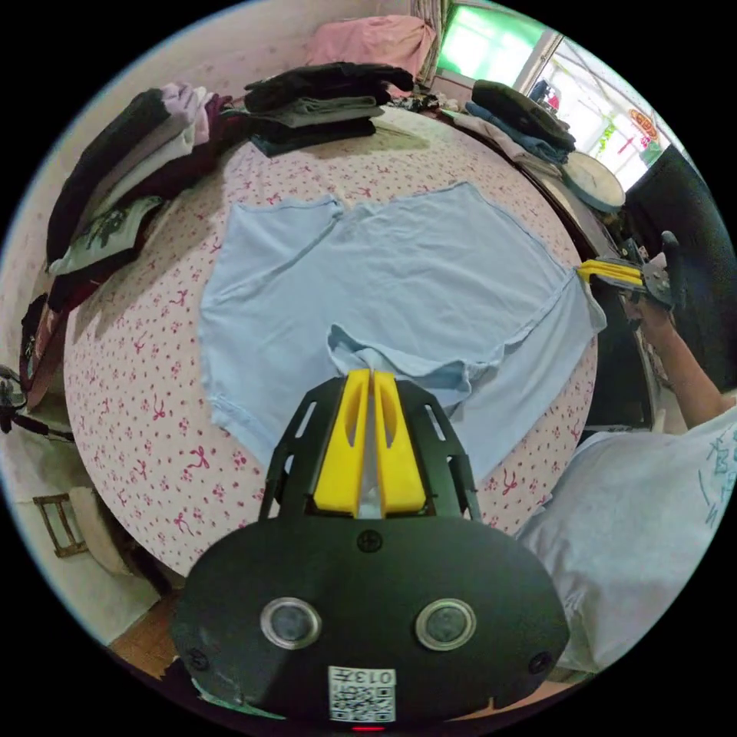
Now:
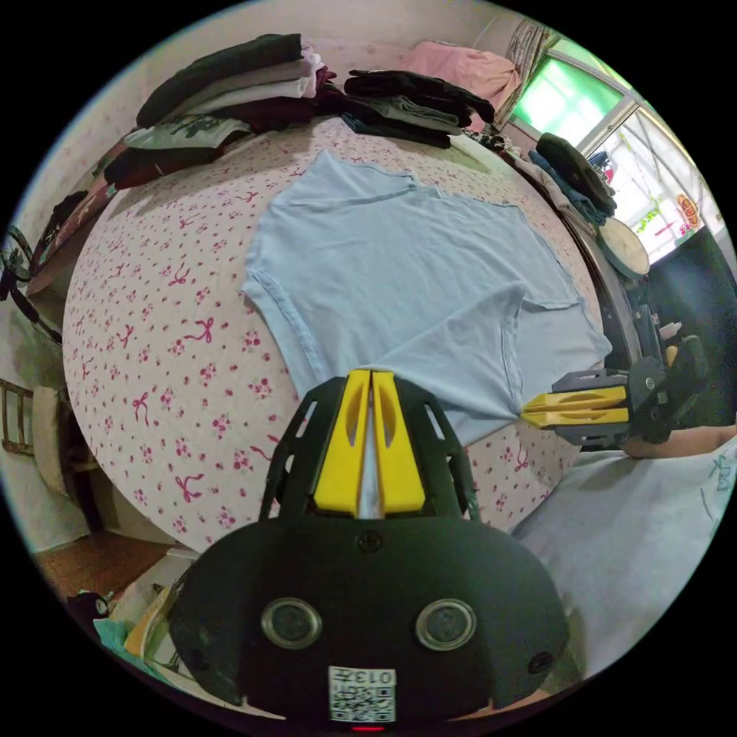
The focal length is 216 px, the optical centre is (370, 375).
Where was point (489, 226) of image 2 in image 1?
[437, 226]
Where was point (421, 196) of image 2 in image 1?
[350, 225]
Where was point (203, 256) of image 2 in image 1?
[167, 385]
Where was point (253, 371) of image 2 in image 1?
[252, 486]
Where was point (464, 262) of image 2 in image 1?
[414, 297]
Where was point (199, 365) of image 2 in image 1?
[209, 486]
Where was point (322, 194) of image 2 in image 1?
[247, 271]
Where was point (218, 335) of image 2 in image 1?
[212, 461]
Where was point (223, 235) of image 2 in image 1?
[174, 355]
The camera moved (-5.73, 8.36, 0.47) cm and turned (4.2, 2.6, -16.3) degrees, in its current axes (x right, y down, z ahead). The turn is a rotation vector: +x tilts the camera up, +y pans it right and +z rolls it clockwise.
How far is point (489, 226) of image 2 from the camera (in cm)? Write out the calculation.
Match in image 1: (437, 226)
Lens distortion: too large to triangulate
Depth by eye ≈ 27.1 cm
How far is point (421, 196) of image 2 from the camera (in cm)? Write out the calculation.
Match in image 1: (350, 225)
Lens distortion: too large to triangulate
Depth by eye ≈ 25.1 cm
